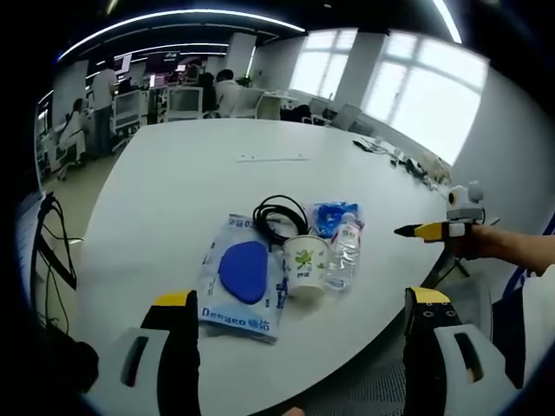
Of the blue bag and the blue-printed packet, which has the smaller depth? the blue-printed packet
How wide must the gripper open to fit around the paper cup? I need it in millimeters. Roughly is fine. 61 millimetres
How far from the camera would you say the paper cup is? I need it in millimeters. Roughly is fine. 249 millimetres
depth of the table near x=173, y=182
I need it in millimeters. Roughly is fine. 389 millimetres
